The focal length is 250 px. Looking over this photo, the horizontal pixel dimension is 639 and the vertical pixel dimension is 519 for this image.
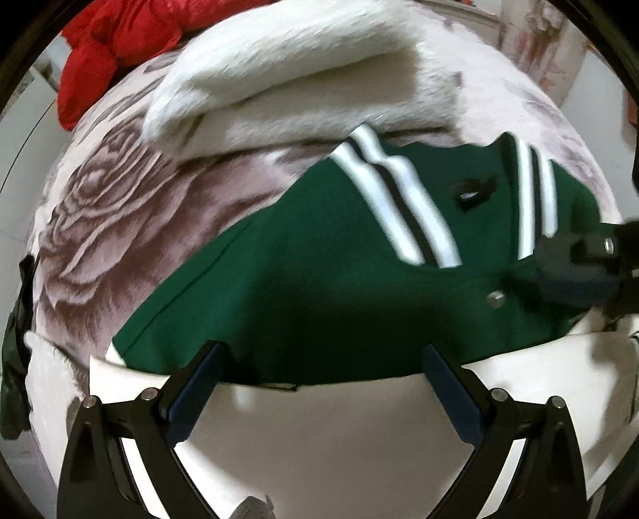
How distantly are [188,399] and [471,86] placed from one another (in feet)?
1.176

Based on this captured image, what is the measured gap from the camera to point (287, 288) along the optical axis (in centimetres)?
11.8

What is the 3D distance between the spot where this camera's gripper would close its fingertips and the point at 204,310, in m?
0.069

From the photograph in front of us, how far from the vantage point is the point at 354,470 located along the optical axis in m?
0.091

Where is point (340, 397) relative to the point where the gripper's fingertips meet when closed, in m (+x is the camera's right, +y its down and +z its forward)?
(0.010, 0.025, -0.026)

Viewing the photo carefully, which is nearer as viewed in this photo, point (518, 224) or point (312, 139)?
point (518, 224)

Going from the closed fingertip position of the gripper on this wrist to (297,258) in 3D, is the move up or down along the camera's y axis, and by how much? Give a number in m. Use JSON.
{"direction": "up", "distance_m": 0.041}

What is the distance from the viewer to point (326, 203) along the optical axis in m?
0.125

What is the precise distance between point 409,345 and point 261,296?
76mm

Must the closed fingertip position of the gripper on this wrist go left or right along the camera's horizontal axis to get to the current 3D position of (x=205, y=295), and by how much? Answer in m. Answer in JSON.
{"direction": "left", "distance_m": 0.068}

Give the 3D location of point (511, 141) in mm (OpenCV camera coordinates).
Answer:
(166, -112, 141)

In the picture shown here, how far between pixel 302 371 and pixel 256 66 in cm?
18.4

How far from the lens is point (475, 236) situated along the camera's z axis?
0.407ft

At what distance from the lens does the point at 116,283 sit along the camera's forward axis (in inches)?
6.78

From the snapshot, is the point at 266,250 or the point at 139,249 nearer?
the point at 266,250

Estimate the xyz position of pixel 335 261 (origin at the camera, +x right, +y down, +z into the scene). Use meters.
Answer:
(0.008, -0.004, 0.120)

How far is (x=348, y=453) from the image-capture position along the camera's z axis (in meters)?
0.094

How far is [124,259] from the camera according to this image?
7.07 inches

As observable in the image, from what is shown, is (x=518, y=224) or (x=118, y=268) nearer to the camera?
(x=518, y=224)

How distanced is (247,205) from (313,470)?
0.596 ft

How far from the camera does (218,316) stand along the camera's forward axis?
0.121 m

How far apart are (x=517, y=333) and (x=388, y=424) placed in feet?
0.286

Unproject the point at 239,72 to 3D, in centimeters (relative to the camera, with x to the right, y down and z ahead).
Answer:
(-5.3, -13.1, 11.5)

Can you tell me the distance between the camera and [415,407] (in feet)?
0.322

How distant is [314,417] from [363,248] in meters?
0.087
